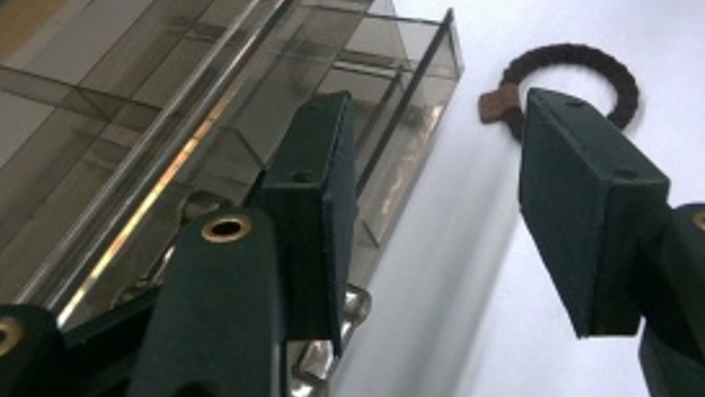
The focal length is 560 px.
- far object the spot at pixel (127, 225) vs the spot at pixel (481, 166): spot at pixel (481, 166)
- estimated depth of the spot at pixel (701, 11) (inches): 9.4
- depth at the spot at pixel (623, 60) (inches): 9.3
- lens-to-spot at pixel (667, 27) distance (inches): 9.4
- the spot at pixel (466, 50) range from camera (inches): 10.4
